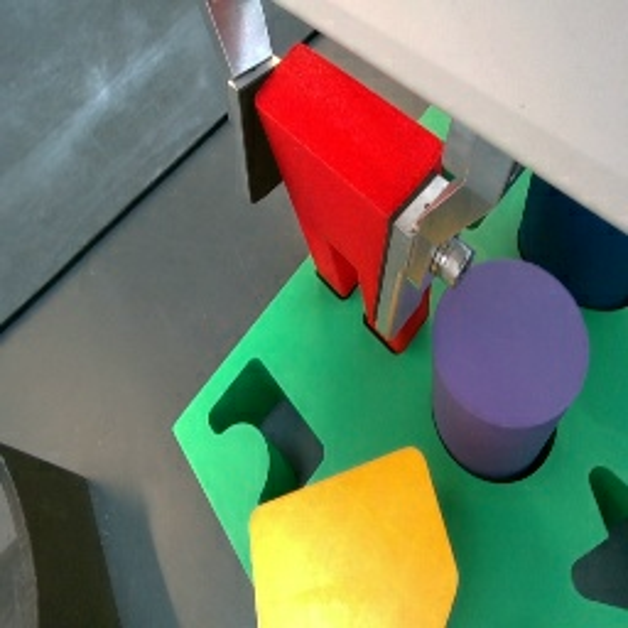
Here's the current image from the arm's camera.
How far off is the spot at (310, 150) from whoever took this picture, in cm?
Somewhere near 13 cm.
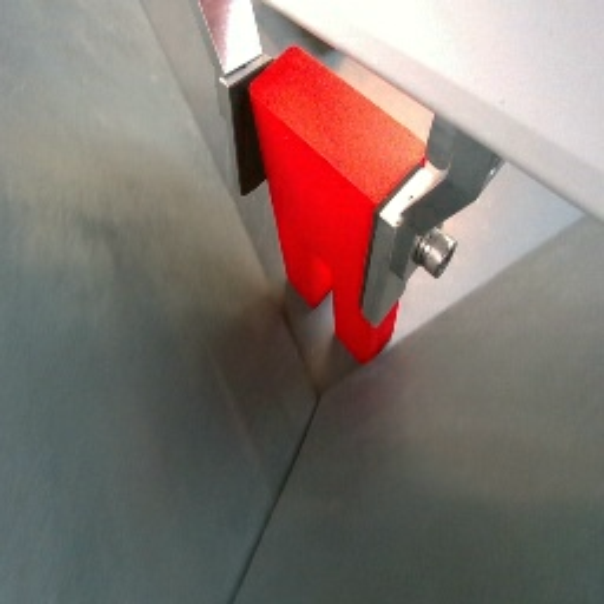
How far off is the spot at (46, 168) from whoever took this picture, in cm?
Somewhere near 15 cm.
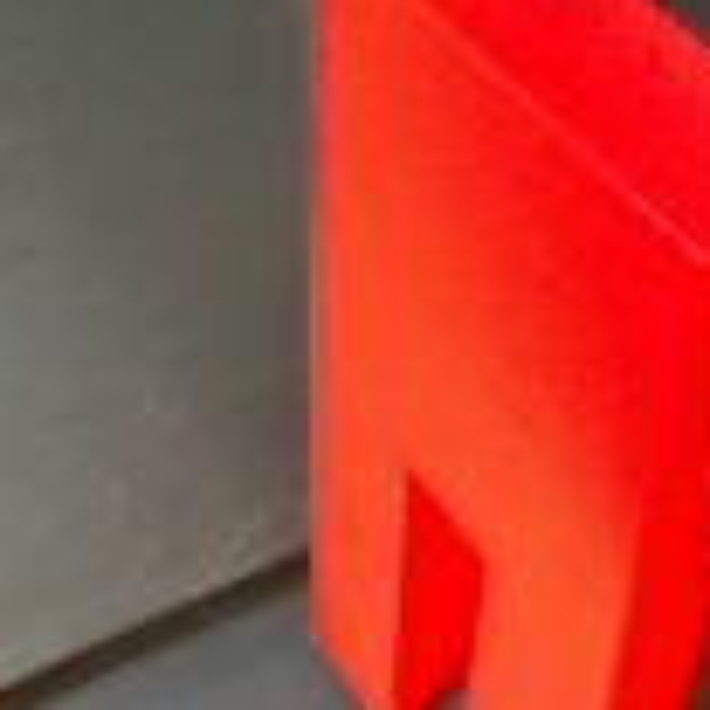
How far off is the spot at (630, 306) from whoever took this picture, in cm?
Somewhere near 11 cm.
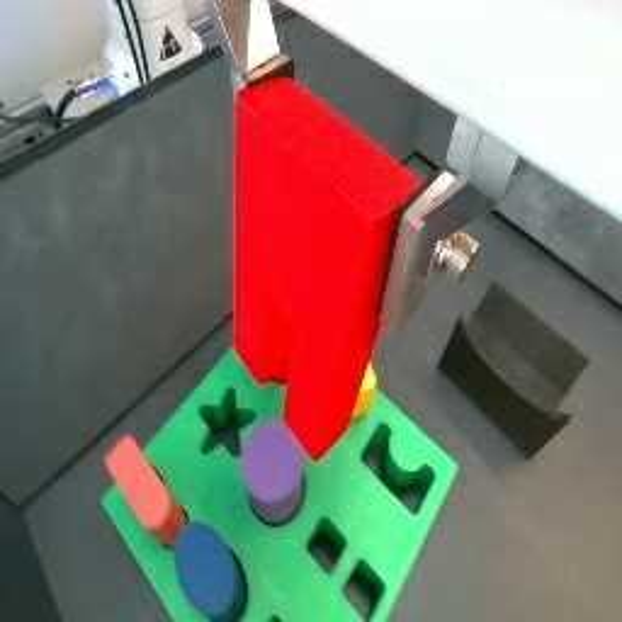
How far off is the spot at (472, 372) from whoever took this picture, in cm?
Somewhere near 41 cm.
